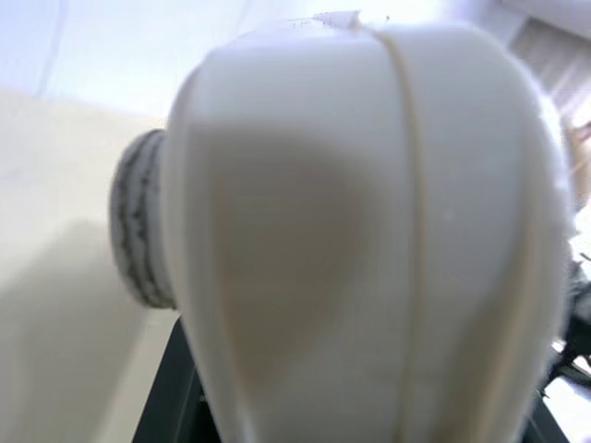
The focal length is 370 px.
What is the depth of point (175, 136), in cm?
5.9
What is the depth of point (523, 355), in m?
0.061
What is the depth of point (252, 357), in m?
0.061
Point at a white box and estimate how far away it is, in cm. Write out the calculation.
Position in the image: (368, 240)
Edge pixels: (162, 233), (567, 233)
Apparent size = 567 - 162 = 405 px
Physical size ≈ 6.6 cm
Depth = focal length × physical size / apparent size = 370 × 6.6 / 405 = 6.0 cm
